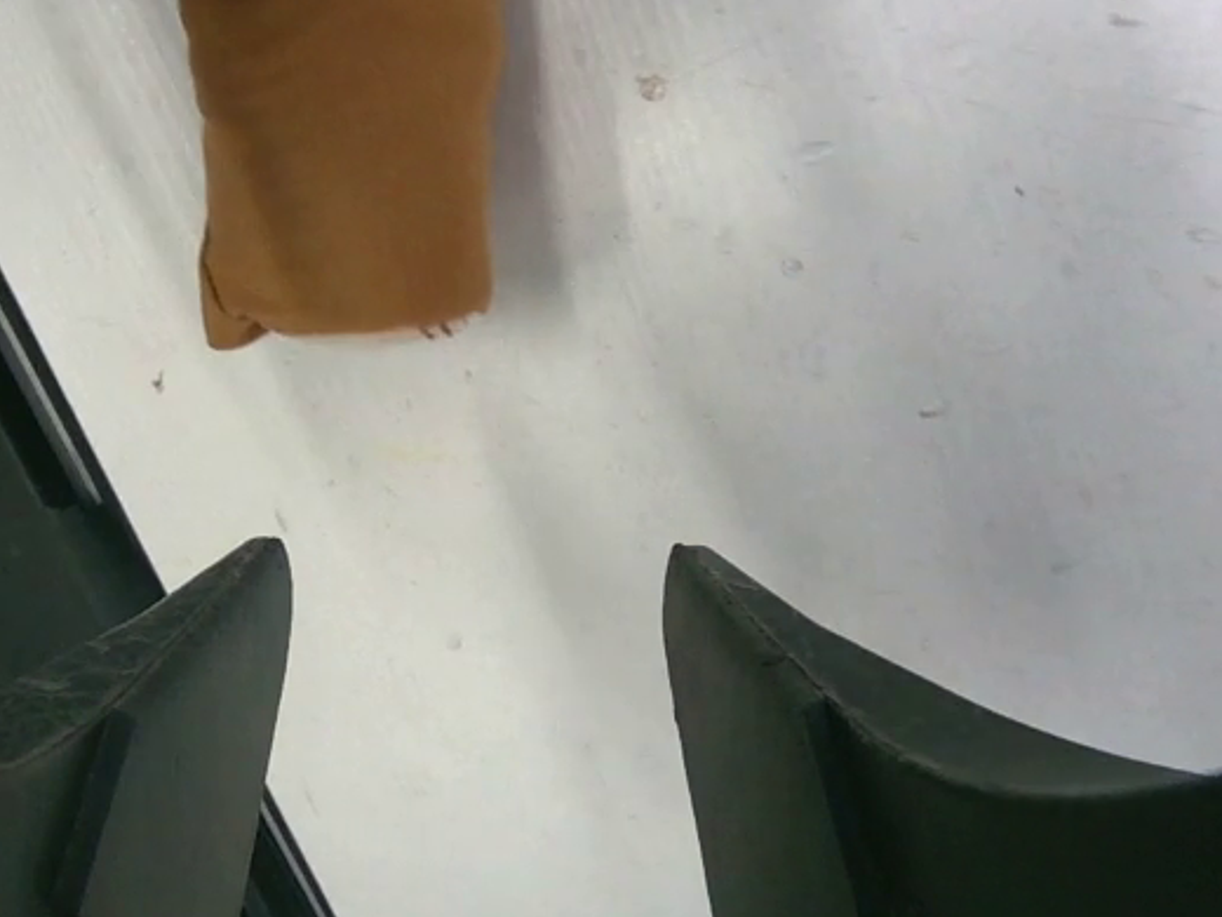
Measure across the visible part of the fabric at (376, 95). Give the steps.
Physical size ≈ 5.0 cm
Edge pixels: (203, 112), (496, 84)
Size in the image = √((496 − 203)² + (112 − 84)²) = 294 px
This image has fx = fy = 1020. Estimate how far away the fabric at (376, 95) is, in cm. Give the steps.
Depth = focal length × physical size / size in the image = 1020 × 5.0 / 294 = 17.3 cm
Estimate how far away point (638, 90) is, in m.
0.20
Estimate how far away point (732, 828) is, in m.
0.11
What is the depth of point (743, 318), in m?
0.20
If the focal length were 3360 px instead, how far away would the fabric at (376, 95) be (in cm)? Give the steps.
Depth = focal length × physical size / size in the image = 3360 × 5.0 / 294 = 57.1 cm
